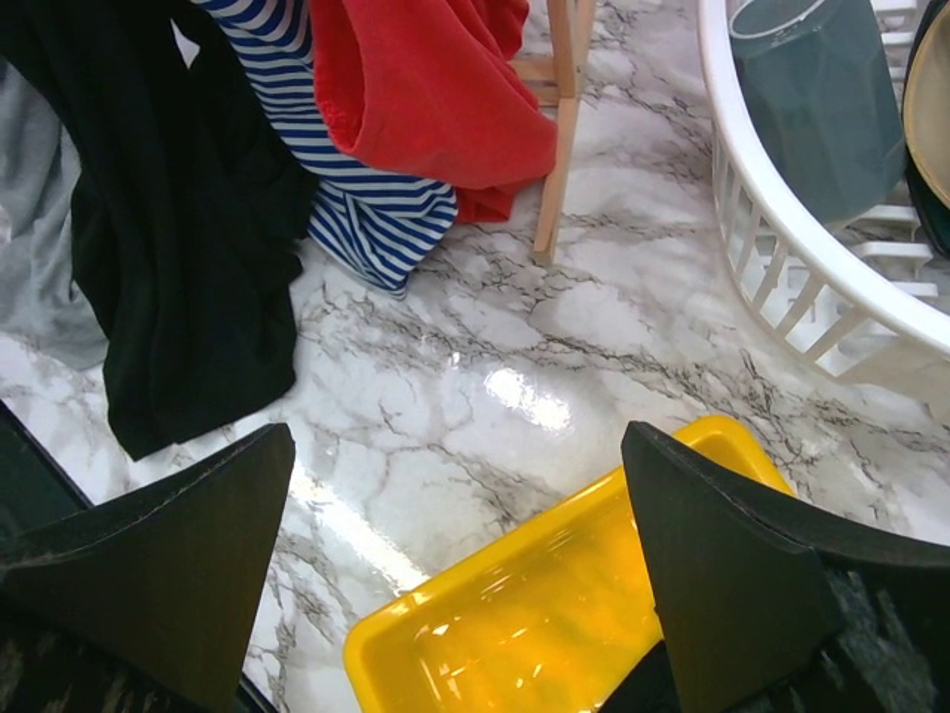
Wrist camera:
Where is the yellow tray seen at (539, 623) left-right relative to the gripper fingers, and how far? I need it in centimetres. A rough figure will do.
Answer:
About 4cm to the right, I think.
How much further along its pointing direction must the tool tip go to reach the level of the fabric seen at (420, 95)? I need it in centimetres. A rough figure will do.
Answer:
Approx. 17cm.
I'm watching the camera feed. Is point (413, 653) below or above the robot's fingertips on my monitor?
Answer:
In the shot, point (413, 653) is below the robot's fingertips.
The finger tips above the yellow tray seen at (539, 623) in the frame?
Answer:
Yes.
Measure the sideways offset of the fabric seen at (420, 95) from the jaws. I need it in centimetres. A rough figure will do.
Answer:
It's 2cm to the left.
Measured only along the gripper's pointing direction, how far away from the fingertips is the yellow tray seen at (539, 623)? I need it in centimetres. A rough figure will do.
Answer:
Roughly 2cm.
